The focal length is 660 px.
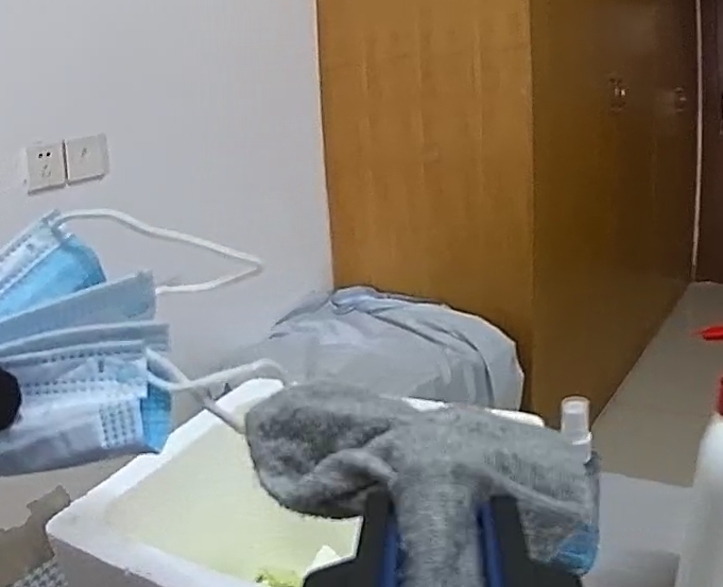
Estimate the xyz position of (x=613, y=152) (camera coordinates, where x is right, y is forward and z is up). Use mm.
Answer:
(778, 1906, 456)

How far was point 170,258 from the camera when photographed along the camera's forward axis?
1367mm

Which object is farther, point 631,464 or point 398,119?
point 631,464

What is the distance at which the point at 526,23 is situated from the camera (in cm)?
130.1

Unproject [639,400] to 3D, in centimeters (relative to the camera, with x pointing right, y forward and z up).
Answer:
(100.6, 219.0, -38.3)

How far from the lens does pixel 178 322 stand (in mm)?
1400

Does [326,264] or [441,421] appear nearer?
[441,421]

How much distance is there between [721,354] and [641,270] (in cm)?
58.3

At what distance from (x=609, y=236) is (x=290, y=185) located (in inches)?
40.26

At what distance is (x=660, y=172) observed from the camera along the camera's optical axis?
8.345 ft

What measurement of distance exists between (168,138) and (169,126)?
0.083ft

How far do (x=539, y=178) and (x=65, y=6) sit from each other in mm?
1081

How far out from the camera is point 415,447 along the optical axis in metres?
0.12

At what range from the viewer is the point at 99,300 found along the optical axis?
19.5 cm

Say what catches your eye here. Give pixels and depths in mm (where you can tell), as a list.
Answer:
- mask [47,367]: 173 mm
- open white foam box [153,548]
- grey fuzzy knitted sock [429,505]: 107 mm

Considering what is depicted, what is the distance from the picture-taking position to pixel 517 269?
58.25 inches

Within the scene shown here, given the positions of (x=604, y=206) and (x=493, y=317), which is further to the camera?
(x=604, y=206)

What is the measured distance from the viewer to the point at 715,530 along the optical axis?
0.31 meters
